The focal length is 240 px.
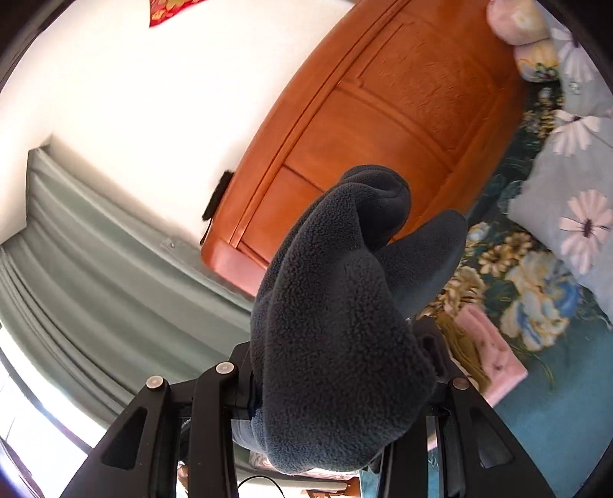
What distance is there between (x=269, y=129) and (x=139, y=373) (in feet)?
4.109

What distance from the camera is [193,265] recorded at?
0.859 metres

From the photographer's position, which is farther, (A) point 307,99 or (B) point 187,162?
(B) point 187,162

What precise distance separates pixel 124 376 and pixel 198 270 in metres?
0.771

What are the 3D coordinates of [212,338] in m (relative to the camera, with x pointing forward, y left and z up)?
(1.068, 0.466, -0.375)

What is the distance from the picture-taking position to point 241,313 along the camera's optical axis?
0.973 m

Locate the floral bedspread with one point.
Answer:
(529, 290)

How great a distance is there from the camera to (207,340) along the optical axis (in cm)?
107.8

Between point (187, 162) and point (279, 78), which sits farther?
point (187, 162)

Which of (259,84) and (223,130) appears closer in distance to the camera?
(259,84)

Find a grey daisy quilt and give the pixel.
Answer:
(574,191)

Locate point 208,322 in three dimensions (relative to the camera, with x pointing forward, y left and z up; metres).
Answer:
(1.027, 0.462, -0.282)

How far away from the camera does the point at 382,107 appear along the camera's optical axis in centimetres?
44.0

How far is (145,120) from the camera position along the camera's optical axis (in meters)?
0.607

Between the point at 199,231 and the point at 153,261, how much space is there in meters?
0.336

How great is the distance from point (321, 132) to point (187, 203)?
53.6 cm

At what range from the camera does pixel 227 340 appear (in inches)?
41.96

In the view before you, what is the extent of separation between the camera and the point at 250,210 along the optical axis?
24.78 inches

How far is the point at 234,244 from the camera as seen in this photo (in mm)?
696
